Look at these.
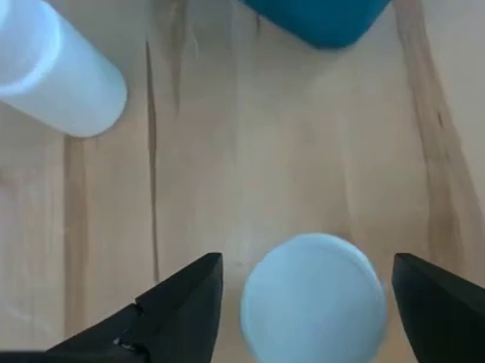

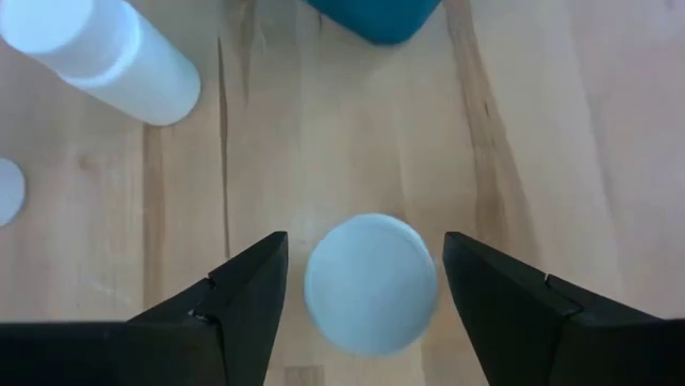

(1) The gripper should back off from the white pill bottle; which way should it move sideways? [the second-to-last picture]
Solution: right
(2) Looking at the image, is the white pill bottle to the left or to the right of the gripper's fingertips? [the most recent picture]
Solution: left
